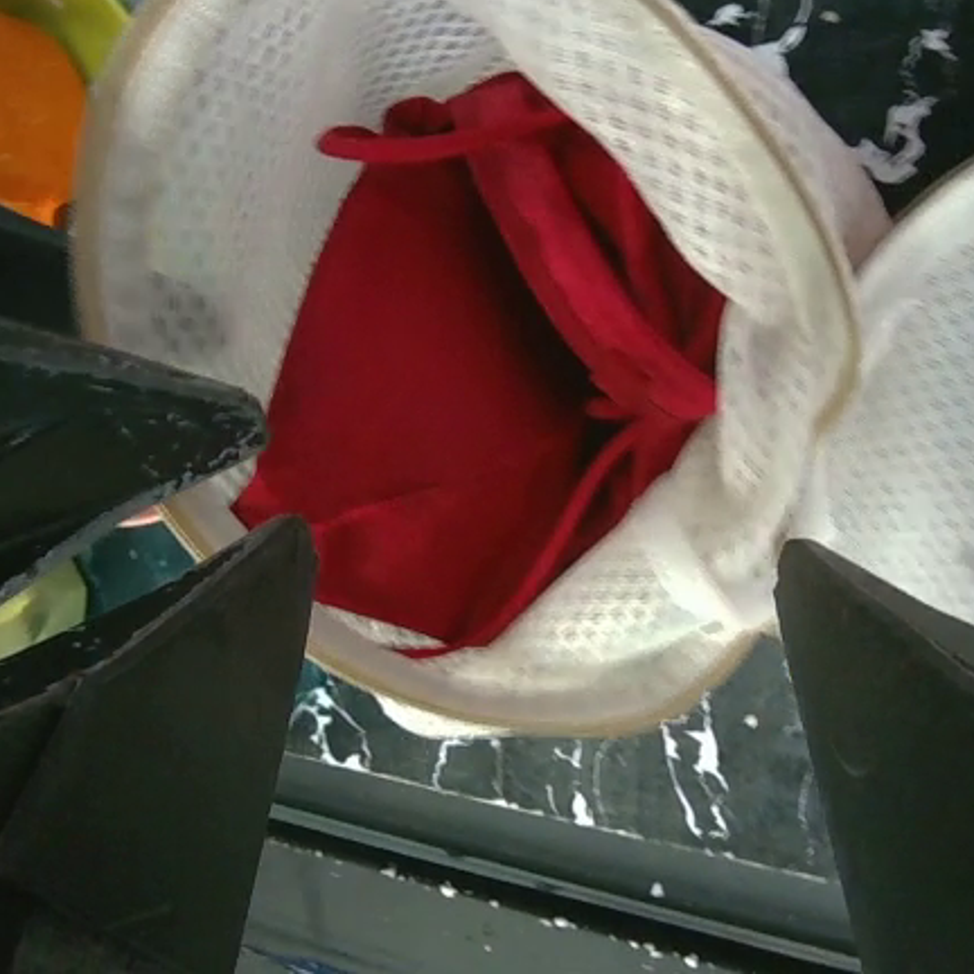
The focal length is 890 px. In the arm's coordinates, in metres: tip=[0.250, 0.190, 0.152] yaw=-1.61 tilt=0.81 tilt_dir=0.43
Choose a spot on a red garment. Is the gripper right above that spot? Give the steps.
Red garment: pixel (503, 343)
Spot straight below the gripper: (640, 493)
Error right in the picture ≈ -0.030 m
Error up in the picture ≈ 0.033 m
Picture right, in the arm's axes = (cos(yaw), sin(yaw)) = (cos(-1.61), sin(-1.61)) = (-0.039, -0.999)
Picture up, in the arm's axes = (-sin(yaw), cos(yaw)) = (0.999, -0.039)
Move = error right × picture right + error up × picture up = -0.030 × (-0.039, -0.999) + 0.033 × (0.999, -0.039) = (0.034, 0.029) m
Goal = tip + move = (0.250, 0.190) + (0.034, 0.029) = (0.284, 0.219) m
Distance to move = √(0.034² + 0.029²) = 0.045 m
Lined up (within 0.02 m)? 0.045 ≥ 0.02, so no
